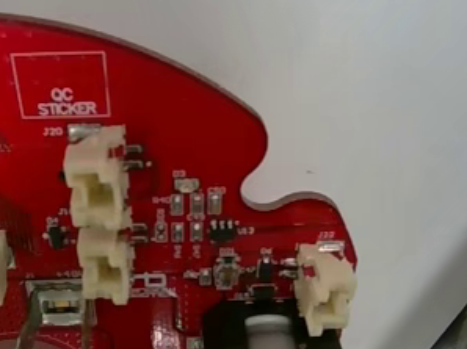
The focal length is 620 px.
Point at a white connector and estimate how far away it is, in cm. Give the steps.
Location: (323, 291)
Endpoints: (325, 252), (325, 327)
Span in the image = 327 - 252 = 75 px
Actual span: about 1.1 cm
Distance = focal length * actual span / span in the image = 620 * 1.1 / 75 = 9.1 cm
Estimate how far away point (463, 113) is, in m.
0.10
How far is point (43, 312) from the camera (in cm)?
9.6
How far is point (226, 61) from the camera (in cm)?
9.6
